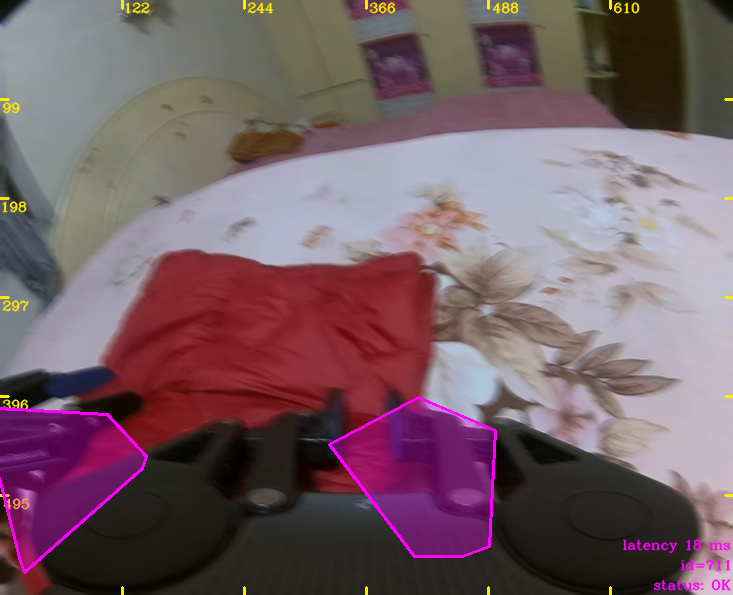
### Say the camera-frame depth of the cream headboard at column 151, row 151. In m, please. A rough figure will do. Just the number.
1.09

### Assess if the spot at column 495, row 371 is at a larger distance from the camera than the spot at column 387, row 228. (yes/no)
no

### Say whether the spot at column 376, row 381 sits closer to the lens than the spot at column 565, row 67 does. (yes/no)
yes

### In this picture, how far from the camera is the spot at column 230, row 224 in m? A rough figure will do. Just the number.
0.47

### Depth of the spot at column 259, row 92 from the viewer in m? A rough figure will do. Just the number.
1.70

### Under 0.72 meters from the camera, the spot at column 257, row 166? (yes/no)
no

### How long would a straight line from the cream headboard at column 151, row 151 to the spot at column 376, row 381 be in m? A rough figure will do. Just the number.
1.50

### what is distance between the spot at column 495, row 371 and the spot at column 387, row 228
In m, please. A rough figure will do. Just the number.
0.20

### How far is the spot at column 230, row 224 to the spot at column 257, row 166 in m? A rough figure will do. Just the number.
1.23

